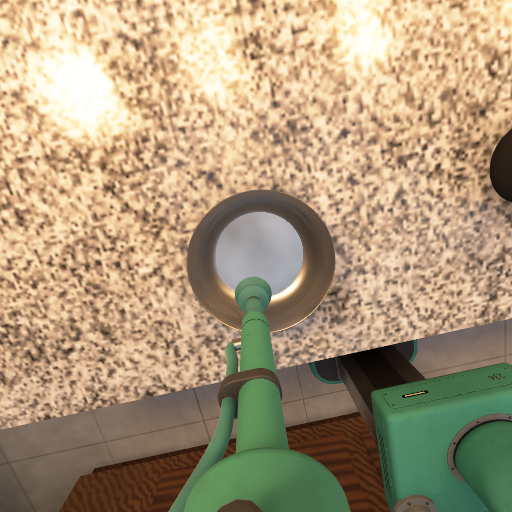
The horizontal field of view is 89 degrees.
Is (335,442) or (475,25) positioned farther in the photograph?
(335,442)

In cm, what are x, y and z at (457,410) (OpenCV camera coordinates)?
(38.1, 29.2, 48.7)

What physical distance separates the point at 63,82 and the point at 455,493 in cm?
98.1

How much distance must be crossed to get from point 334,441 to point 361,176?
1.518 metres

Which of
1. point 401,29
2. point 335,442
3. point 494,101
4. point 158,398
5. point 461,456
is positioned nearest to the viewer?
point 401,29

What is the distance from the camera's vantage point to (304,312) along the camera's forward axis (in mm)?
334

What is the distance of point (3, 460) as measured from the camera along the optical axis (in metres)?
1.534

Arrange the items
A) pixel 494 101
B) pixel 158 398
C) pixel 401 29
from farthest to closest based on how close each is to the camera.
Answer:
pixel 158 398 > pixel 494 101 > pixel 401 29

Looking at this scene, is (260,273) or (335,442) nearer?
(260,273)

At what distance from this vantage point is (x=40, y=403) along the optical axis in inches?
16.19

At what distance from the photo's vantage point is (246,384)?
0.108 m

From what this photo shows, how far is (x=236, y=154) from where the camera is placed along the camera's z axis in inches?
13.37

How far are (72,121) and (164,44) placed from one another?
0.149 meters

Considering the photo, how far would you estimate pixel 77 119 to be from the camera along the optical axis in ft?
1.064

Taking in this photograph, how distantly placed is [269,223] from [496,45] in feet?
1.175

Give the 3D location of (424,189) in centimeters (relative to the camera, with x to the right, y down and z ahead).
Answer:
(23.4, -9.2, 35.8)

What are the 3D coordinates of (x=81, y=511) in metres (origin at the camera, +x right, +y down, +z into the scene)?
(-0.894, 1.310, 1.320)

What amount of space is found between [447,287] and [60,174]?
571mm

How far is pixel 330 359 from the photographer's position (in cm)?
116.1

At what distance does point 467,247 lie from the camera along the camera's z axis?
1.240 feet

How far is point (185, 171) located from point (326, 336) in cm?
31.9

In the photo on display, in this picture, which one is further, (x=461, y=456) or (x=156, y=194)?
(x=461, y=456)

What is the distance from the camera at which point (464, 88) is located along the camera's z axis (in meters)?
0.331
